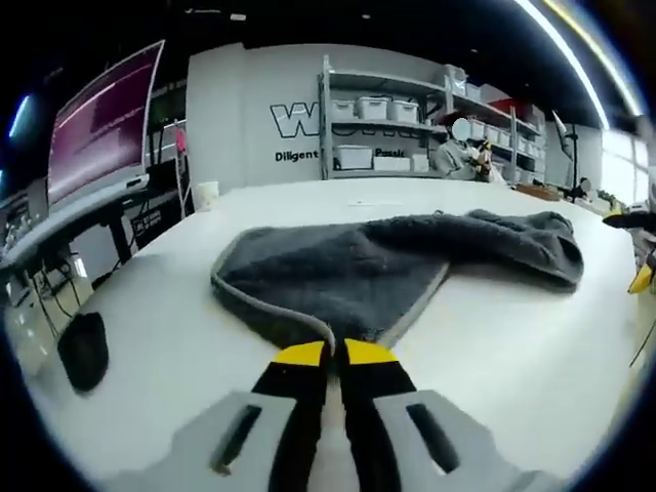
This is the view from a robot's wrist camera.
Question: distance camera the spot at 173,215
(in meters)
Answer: ~1.990m.

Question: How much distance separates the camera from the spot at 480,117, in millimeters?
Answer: ~2548mm.

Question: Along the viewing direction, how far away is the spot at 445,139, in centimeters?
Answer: ~263.0cm.

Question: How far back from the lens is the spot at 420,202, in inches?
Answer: ~20.8in.

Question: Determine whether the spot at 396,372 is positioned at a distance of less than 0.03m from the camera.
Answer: No.

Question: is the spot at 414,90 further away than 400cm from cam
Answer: No.

